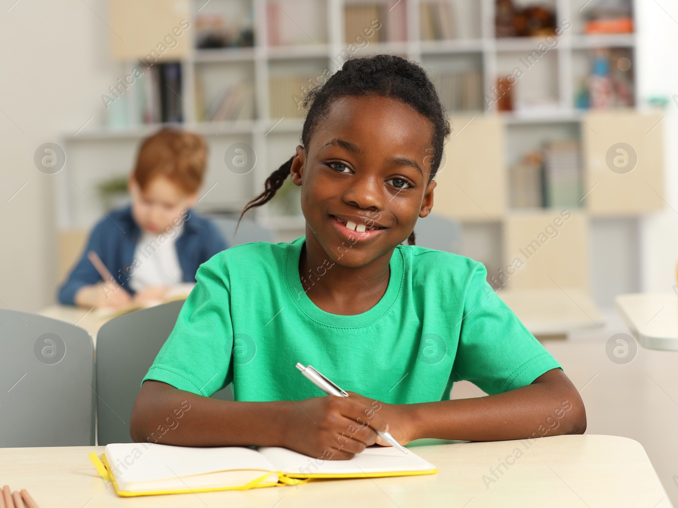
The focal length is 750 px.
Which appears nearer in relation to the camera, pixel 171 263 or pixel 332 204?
pixel 332 204

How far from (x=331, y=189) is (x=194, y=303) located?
0.28 meters

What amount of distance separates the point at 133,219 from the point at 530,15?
9.23 ft

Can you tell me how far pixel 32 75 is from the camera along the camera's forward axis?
185 inches

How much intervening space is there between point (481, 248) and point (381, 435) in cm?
401

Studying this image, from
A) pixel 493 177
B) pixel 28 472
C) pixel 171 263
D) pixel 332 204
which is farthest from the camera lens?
pixel 493 177

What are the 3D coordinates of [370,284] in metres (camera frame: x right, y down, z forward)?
(0.05, 0.05, 1.20)

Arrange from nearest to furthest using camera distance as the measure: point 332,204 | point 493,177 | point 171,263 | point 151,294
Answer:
point 332,204, point 151,294, point 171,263, point 493,177

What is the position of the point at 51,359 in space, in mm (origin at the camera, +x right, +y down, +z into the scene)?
(-516, 190, 1349)

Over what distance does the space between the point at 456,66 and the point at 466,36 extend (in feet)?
0.61

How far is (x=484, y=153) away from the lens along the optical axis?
4.44 metres

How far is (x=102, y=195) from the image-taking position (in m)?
4.60

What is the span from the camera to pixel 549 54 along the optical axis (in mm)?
4642

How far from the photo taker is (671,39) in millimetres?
4598

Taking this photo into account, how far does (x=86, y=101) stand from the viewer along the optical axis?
4701 millimetres

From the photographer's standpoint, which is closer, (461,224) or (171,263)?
(171,263)

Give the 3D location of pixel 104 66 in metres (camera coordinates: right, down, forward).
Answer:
(-1.47, -1.17, 4.70)

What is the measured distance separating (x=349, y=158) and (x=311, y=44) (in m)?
3.77

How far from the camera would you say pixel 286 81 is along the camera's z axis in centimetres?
457

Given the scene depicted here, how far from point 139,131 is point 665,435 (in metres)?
3.28

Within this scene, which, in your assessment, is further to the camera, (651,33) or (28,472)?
(651,33)

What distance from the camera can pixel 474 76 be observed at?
4.52 metres

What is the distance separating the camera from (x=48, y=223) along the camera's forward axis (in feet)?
15.7
